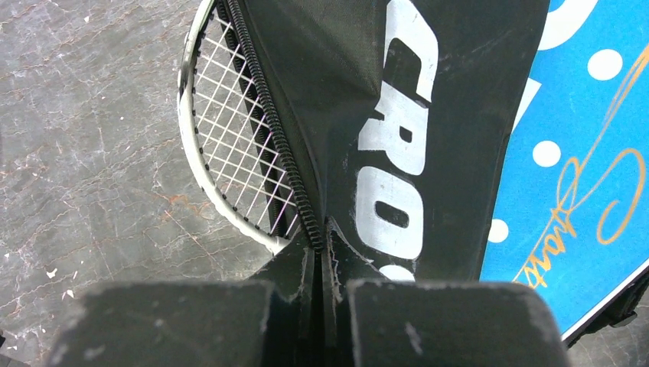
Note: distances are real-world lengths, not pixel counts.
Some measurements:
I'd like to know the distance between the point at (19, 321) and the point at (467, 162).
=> 412 mm
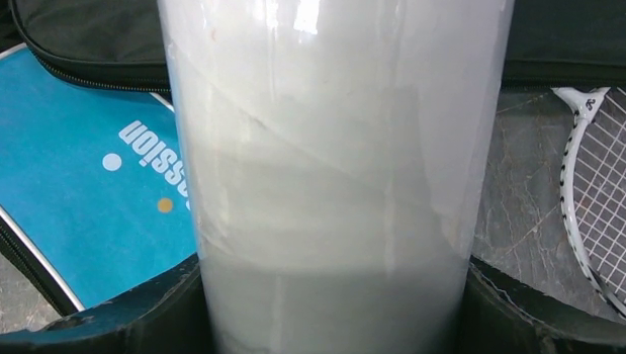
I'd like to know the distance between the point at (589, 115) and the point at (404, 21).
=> 271 mm
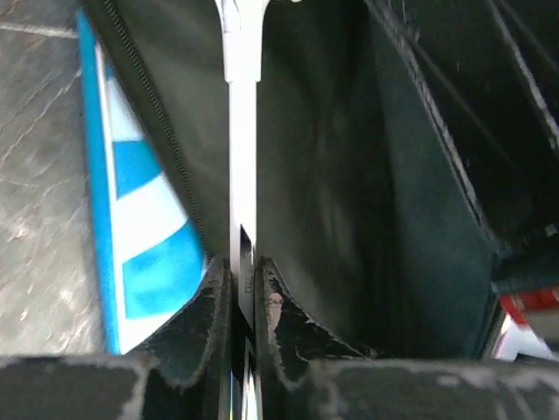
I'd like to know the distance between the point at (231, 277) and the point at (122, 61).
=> 138 mm
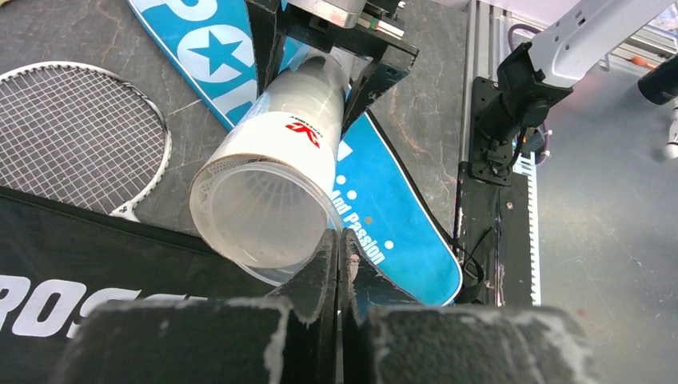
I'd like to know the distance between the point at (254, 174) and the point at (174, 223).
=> 289 mm
